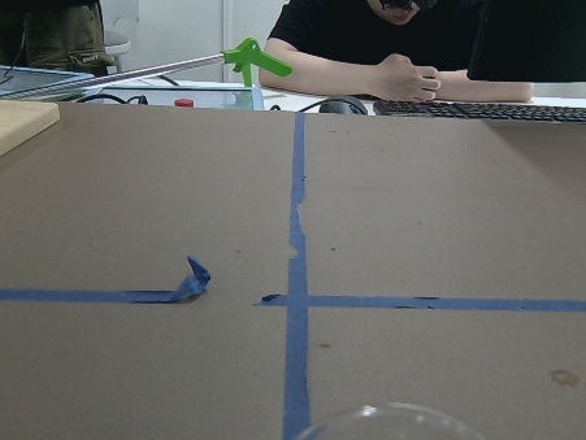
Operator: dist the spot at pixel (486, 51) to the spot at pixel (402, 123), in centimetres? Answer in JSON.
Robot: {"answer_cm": 16.1}
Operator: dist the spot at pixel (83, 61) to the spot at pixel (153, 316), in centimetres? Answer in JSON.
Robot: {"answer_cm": 151.5}
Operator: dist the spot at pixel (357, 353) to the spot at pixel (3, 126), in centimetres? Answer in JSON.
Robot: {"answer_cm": 38.2}
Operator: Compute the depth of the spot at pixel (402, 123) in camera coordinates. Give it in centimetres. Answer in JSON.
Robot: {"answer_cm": 64.0}
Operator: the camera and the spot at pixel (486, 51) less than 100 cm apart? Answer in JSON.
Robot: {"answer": true}
